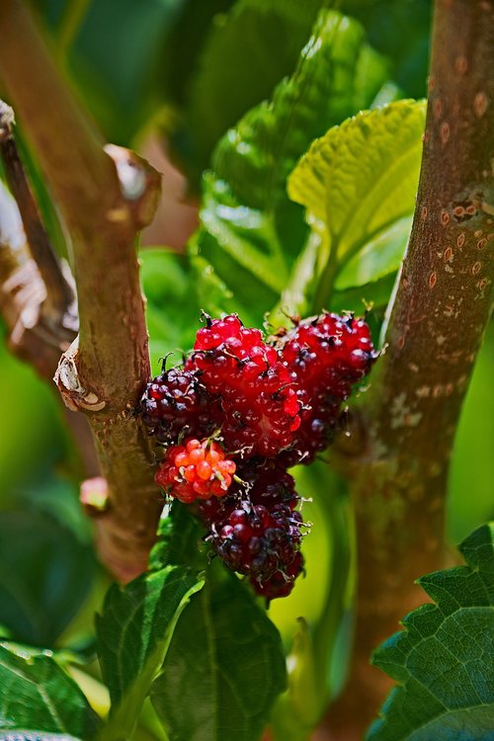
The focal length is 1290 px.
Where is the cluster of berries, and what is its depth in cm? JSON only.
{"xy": [254, 432], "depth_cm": 17.7}
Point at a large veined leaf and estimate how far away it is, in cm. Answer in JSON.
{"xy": [268, 159], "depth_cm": 22.3}
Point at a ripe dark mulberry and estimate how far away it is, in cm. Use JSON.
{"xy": [323, 374], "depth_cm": 18.8}
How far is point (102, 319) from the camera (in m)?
0.164
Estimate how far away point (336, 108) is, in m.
0.225
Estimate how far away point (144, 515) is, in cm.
19.6
